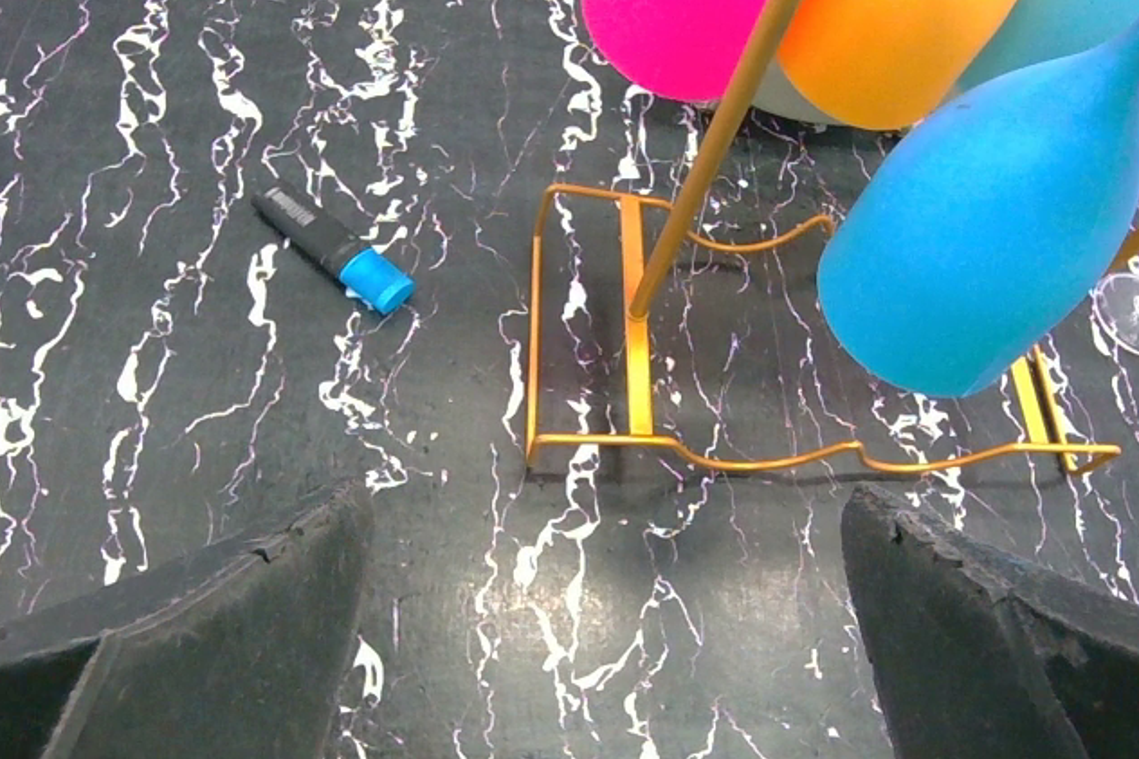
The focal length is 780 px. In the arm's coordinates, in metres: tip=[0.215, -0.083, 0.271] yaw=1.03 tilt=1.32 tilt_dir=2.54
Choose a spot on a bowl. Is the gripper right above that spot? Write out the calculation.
Bowl: at (986, 217)
Where the gripper would land: (504, 662)
Gap right in the picture ≈ 0.114 m
Gap up in the picture ≈ 0.096 m
Picture right, in the arm's axes = (cos(yaw), sin(yaw)) = (cos(1.03), sin(1.03)) = (0.515, 0.857)
Picture up, in the arm's axes = (-sin(yaw), cos(yaw)) = (-0.857, 0.515)
Move = gap right × picture right + gap up × picture up = 0.114 × (0.515, 0.857) + 0.096 × (-0.857, 0.515) = (-0.024, 0.147) m
New position = tip + move = (0.215, -0.083) + (-0.024, 0.147) = (0.191, 0.064) m
Distance to move = √((-0.024)² + 0.147²) = 0.149 m
Lined up (within 0.02 m)? 0.149 ≥ 0.02, so no
